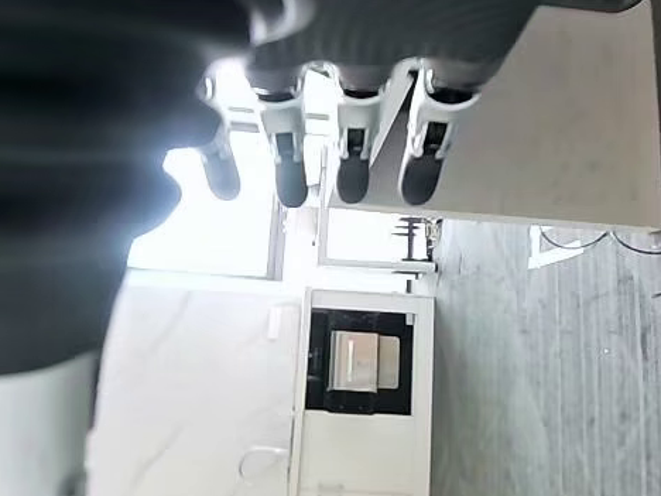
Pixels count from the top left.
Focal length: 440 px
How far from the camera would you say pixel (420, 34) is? It's roughly 8.7 centimetres from the lens.
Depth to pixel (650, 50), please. Depth: 95.5 centimetres.
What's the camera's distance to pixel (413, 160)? It's roughly 16.7 centimetres from the lens.
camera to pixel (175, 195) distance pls It's roughly 7.4 centimetres from the lens.
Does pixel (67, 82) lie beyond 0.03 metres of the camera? yes
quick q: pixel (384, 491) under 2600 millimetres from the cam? yes
